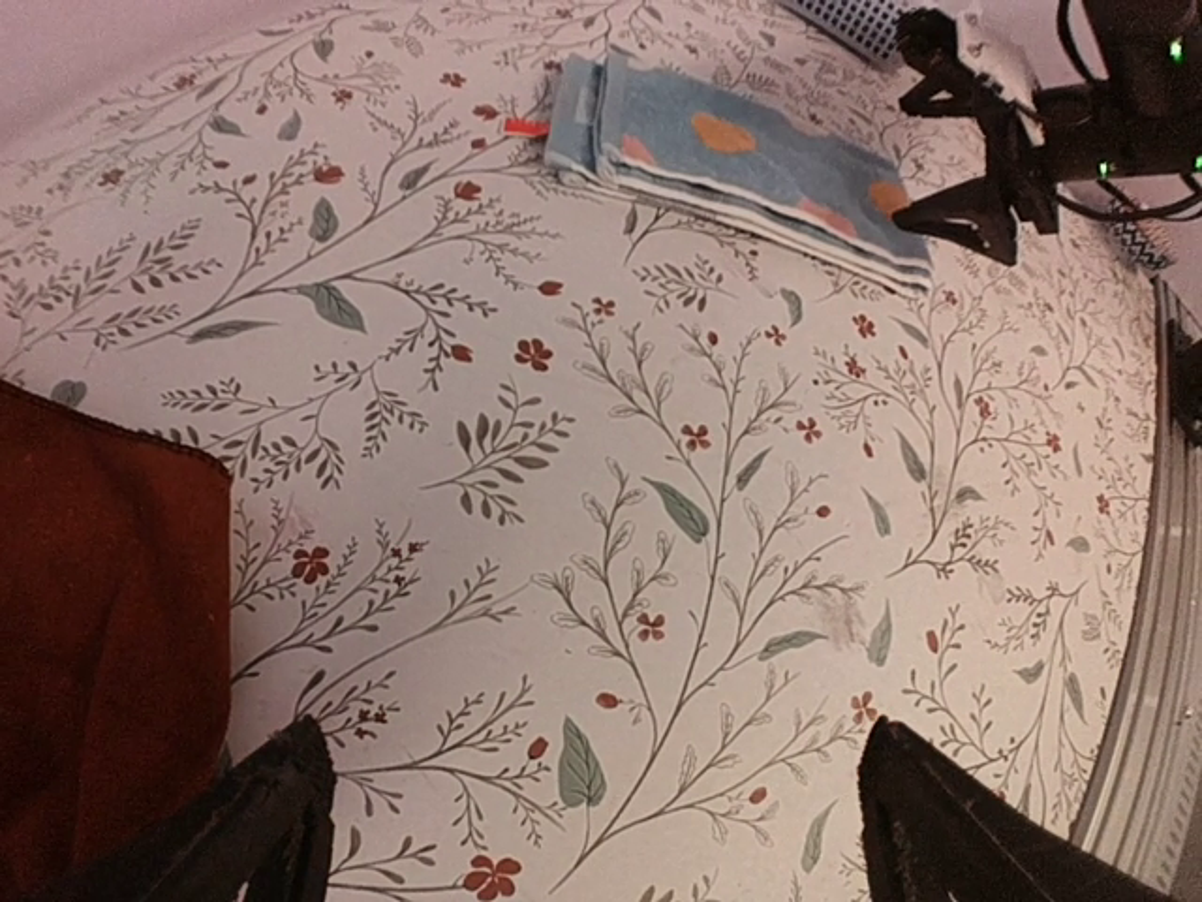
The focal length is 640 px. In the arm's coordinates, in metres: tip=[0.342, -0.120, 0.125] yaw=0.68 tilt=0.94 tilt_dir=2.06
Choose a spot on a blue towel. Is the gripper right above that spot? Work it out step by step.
Blue towel: pixel (658, 132)
Spot straight below the gripper: (504, 752)
Offset right in the image: about 0.066 m
Offset up in the image: about 0.325 m
Image right, in the arm's axes = (cos(yaw), sin(yaw)) = (cos(0.68), sin(0.68)) = (0.778, 0.629)
Image up, in the arm's axes = (-sin(yaw), cos(yaw)) = (-0.629, 0.778)
Move = offset right * image right + offset up * image up = 0.066 * (0.778, 0.629) + 0.325 * (-0.629, 0.778) = (-0.153, 0.294) m
Goal = tip + move = (0.342, -0.120) + (-0.153, 0.294) = (0.189, 0.174) m
Distance to move = sqrt((-0.153)^2 + 0.294^2) = 0.331 m
Lined up (within 0.02 m)? 0.331 >= 0.02, so no
